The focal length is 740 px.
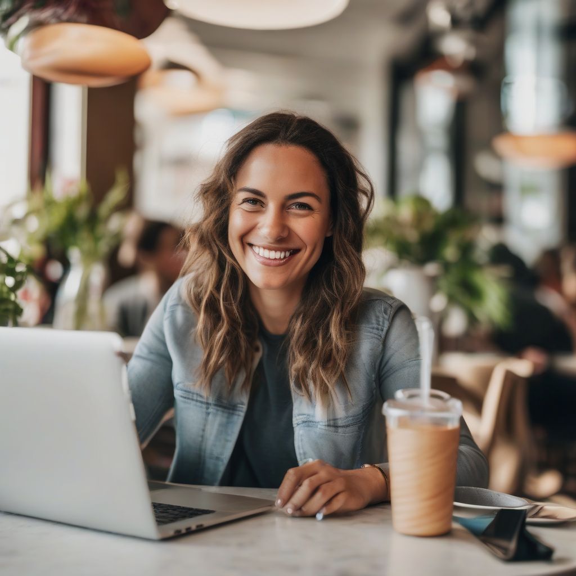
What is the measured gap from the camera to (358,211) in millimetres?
1542

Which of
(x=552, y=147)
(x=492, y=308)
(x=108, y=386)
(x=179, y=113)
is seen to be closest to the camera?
(x=108, y=386)

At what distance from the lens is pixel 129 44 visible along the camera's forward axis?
1.79 m

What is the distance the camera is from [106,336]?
79 cm

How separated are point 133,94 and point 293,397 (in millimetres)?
3150

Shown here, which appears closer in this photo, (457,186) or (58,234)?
(58,234)

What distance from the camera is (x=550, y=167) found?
677 centimetres

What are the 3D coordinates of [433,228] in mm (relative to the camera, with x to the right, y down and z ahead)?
(590, -240, 2992)

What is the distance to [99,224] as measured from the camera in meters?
3.31

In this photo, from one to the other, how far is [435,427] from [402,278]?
2.09 m

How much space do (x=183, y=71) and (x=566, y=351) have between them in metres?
2.60

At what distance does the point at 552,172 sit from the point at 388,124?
1.71 metres

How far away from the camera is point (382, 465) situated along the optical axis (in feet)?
3.76

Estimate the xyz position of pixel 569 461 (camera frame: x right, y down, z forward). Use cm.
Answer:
(150, 92, 394)

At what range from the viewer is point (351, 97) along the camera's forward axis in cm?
803

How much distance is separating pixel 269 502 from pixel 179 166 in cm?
731

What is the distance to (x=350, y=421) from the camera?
4.44 feet

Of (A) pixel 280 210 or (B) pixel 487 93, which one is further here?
(B) pixel 487 93

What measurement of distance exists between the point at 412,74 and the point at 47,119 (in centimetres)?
458

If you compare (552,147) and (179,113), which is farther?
(552,147)

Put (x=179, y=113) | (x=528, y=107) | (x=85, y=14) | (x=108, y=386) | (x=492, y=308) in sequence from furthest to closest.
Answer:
1. (x=528, y=107)
2. (x=179, y=113)
3. (x=492, y=308)
4. (x=85, y=14)
5. (x=108, y=386)

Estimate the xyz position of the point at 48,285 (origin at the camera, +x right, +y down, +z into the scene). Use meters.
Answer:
(-1.18, -0.01, 3.65)

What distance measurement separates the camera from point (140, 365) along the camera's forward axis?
1.46 m
